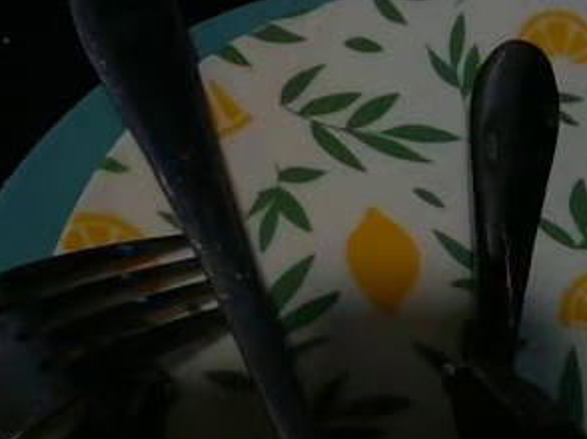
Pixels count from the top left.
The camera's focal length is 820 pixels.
Could you estimate how far the long utensil handle at pixel (212, 250) is from the camera in centimeters?
12

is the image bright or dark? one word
Dark

Depth reading at the spot at (28, 402) in centimeters?
11

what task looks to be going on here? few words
Possibly picking up or placing cutlery

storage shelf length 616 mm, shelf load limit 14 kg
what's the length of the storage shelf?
616 mm

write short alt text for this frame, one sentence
Metal cutlery, including a fork, over a white plate with a fruit and leaf pattern and a teal rim.

Estimate depth: the spot at (174, 340). Answer in centimeters.
12

